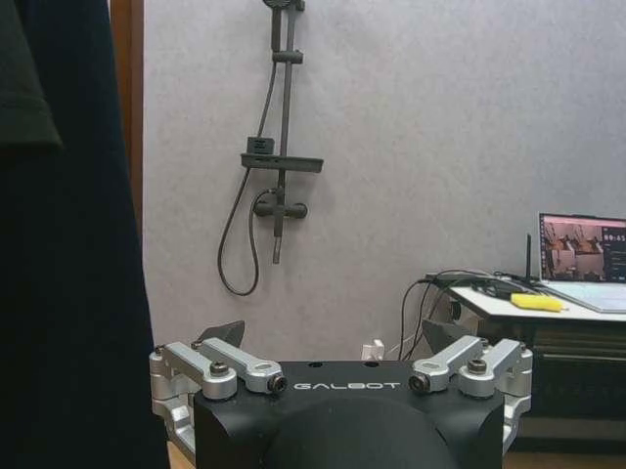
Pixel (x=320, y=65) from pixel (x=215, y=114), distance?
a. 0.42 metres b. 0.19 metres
a. 0.42 metres
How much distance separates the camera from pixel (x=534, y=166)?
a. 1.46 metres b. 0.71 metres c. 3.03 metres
a. 1.46 metres
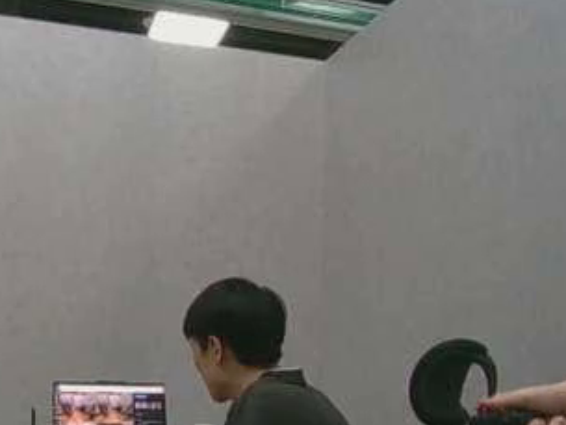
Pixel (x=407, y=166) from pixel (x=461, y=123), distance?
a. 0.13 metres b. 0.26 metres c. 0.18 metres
b. 0.26 metres
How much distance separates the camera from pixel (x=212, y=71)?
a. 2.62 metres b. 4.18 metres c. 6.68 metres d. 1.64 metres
a. 2.62 metres
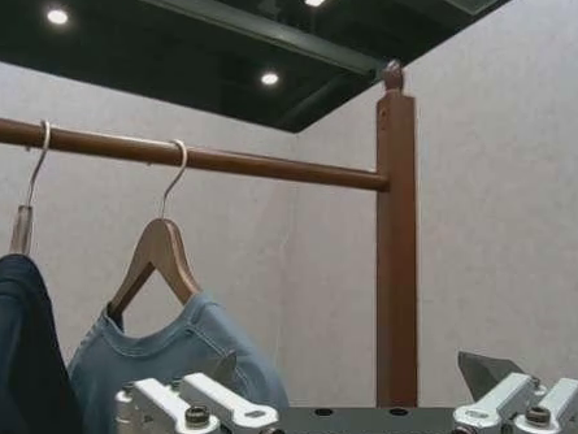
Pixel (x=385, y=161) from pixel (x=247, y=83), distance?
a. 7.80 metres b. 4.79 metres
b. 4.79 metres
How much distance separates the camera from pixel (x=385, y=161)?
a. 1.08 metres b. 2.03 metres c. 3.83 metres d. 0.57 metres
d. 0.57 metres
